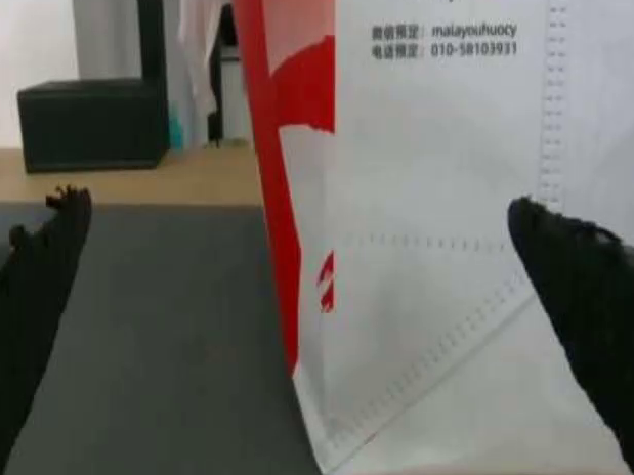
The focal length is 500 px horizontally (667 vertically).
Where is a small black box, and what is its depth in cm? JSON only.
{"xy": [107, 123], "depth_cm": 73.3}
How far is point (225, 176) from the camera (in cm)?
70.1
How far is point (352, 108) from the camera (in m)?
0.21
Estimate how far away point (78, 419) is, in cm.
29.5
